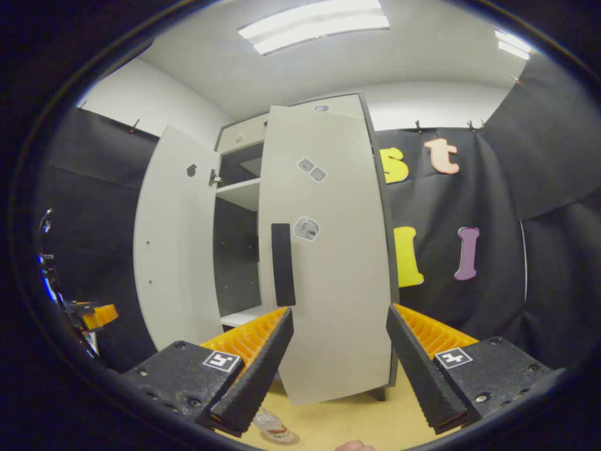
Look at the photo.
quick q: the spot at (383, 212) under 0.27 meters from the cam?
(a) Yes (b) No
b
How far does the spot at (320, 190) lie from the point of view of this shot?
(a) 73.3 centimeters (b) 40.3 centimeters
b
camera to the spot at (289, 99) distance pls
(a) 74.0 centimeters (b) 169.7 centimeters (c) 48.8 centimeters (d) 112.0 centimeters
b
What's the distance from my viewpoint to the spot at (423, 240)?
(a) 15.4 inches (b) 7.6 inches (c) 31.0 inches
c
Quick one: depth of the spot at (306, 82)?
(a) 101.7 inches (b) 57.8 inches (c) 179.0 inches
b
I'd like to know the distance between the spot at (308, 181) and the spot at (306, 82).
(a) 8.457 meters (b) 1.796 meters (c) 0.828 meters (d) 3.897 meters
b
